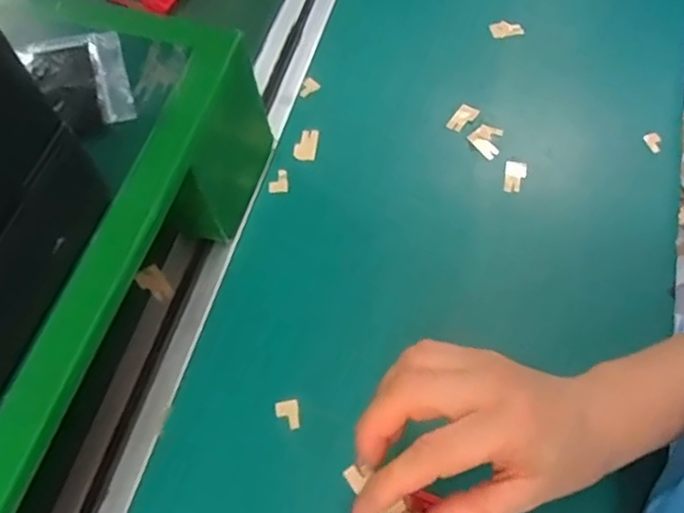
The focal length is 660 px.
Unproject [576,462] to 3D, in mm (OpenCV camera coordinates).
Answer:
(108, 94, 283)

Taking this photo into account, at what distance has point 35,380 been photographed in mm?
347

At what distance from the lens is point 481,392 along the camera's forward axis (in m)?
0.282

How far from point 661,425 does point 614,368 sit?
0.036 meters

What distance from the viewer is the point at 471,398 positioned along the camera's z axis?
0.916 ft

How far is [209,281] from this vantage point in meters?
0.454

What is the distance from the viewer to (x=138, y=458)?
0.410m

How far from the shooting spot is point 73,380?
353 millimetres

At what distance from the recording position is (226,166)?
0.489m

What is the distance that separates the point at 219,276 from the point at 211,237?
0.086ft

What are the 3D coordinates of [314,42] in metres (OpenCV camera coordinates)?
(-0.018, -0.174, 0.555)

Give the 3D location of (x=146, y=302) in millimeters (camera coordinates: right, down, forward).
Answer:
(-120, 30, 449)

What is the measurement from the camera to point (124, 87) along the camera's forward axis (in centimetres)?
39.8

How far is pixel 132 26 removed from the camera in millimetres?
423

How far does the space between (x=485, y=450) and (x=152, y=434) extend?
22.2cm
